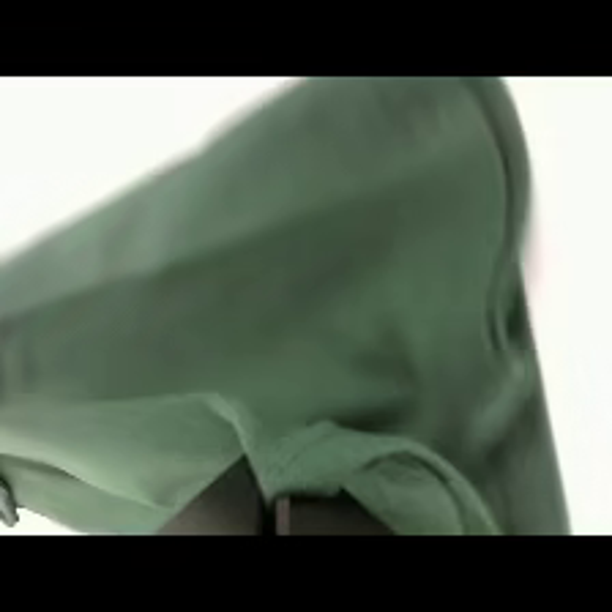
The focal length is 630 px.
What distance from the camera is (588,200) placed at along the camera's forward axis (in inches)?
6.47

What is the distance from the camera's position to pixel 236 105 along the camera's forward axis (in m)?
0.219

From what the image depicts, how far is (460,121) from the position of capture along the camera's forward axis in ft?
0.583

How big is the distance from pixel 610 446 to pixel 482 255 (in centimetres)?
6.5

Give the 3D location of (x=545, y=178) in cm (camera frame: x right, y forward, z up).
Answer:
(7.5, 17.0, 4.4)

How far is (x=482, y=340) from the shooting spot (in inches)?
7.51

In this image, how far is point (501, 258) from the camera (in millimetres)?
183

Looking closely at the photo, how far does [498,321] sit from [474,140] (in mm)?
53

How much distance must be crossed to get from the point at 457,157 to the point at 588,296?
0.175ft

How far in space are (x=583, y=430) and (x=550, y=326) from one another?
0.032m

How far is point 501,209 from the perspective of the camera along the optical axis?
179 millimetres

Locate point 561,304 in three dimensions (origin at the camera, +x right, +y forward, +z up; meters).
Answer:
(0.083, 0.176, 0.010)

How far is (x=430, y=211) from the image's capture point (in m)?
0.188

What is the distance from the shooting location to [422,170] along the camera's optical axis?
0.609 ft

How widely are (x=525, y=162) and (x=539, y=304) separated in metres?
0.040

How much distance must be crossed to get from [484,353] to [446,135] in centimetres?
6.6

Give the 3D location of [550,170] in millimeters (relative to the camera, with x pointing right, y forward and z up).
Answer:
(76, 168, 45)

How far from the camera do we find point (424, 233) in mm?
191
